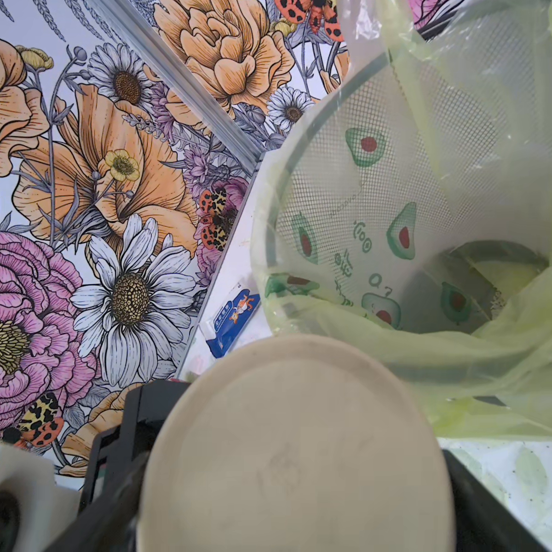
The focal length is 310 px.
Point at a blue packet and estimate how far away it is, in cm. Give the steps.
Location: (237, 311)
Edge pixels: (210, 350), (250, 293)
Apparent size = √((250 − 210)² + (350 − 293)²) = 70 px
Physical size ≈ 13.2 cm
Distance from the camera = focal length × physical size / apparent size = 310 × 13.2 / 70 = 58.5 cm
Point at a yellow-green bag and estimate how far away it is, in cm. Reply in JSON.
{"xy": [455, 227], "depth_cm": 35.9}
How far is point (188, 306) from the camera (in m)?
0.73
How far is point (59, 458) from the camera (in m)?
0.57
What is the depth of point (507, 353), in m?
0.11
